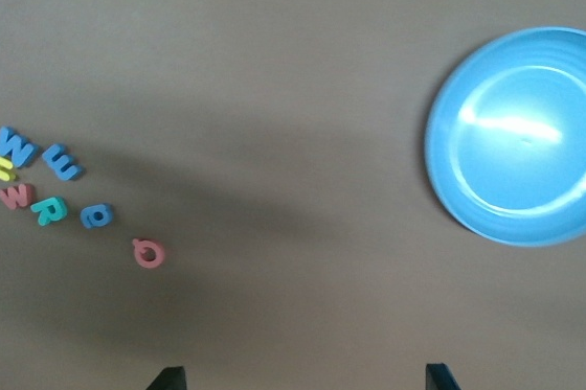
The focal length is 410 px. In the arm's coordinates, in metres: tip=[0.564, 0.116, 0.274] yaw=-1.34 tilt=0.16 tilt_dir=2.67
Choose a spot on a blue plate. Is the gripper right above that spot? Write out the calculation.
Blue plate: pixel (542, 122)
Going straight down, the gripper lands at: (347, 219)
Gap right in the picture ≈ 0.186 m
Gap up in the picture ≈ 0.098 m
Picture right, in the arm's axes = (cos(yaw), sin(yaw)) = (cos(-1.34), sin(-1.34)) = (0.229, -0.973)
Picture up, in the arm's axes = (-sin(yaw), cos(yaw)) = (0.973, 0.229)
Move = gap right × picture right + gap up × picture up = 0.186 × (0.229, -0.973) + 0.098 × (0.973, 0.229) = (0.138, -0.159) m
Target = tip + move = (0.564, 0.116) + (0.138, -0.159) = (0.702, -0.043) m
Length of the move = √(0.138² + (-0.159)²) = 0.211 m
Lined up (within 0.02 m)? 0.211 ≥ 0.02, so no
